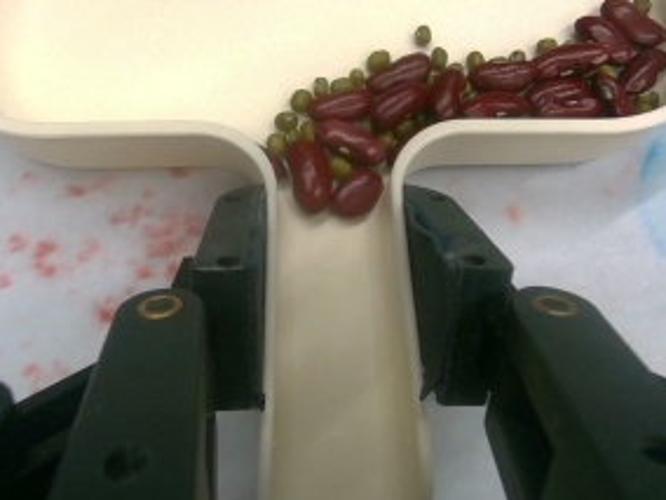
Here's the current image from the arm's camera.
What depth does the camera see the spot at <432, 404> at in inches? 3.8 inches
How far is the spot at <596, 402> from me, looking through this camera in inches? 2.1 inches
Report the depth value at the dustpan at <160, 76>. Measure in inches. 4.6 inches
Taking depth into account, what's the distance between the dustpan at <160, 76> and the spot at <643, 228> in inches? 4.6 inches
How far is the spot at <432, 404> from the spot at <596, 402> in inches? 1.8 inches
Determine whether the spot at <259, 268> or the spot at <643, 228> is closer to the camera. the spot at <259, 268>
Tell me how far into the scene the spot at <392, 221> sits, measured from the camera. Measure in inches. 3.9 inches
